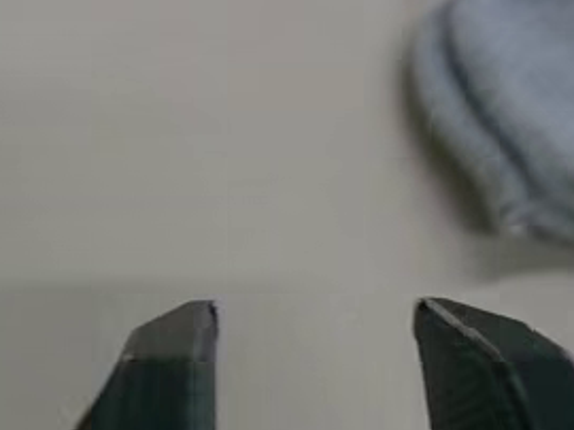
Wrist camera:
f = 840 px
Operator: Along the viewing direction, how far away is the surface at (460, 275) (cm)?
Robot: That's 14.9 centimetres.
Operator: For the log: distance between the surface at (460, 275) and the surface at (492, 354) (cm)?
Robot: Best guess: 7.4 centimetres.
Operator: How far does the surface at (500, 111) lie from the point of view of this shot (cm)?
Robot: Close to 16.5 centimetres.
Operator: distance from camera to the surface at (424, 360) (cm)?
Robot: Depth: 9.3 centimetres.
